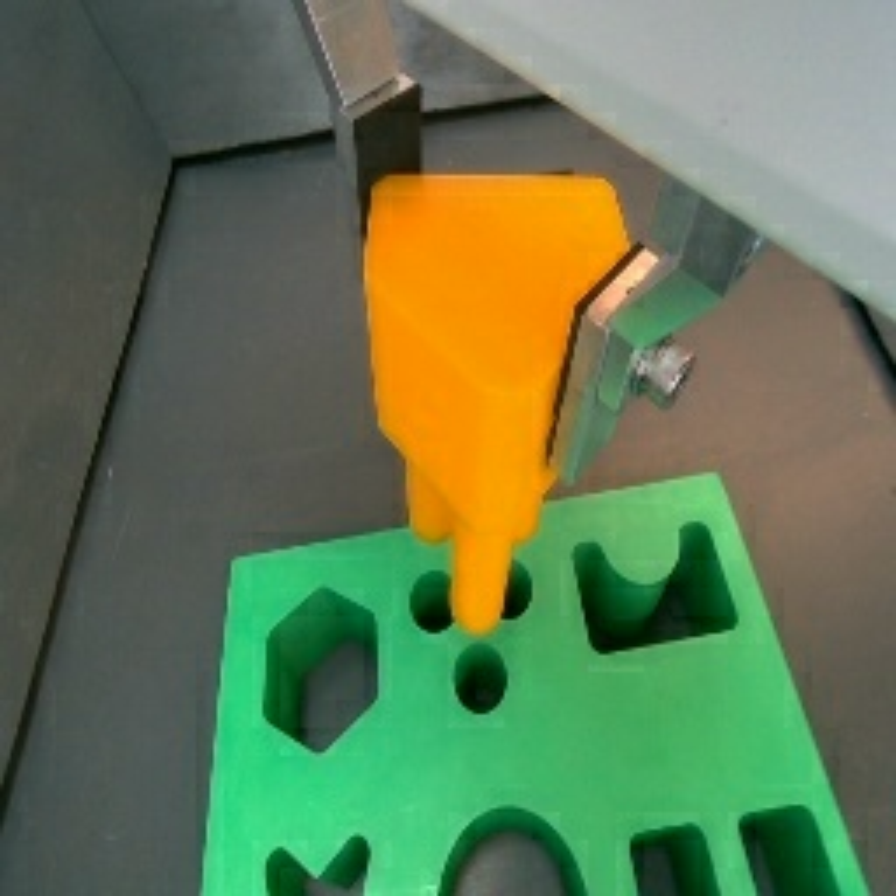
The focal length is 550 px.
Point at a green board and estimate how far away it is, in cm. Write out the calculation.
Pixel: (638, 701)
Edges: (222, 686), (792, 686)
Apparent size = 792 − 222 = 570 px
True size ≈ 22.9 cm
Depth = focal length × true size / apparent size = 550 × 22.9 / 570 = 22.1 cm
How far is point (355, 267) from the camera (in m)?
0.409
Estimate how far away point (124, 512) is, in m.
0.332
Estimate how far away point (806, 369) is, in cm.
33.3
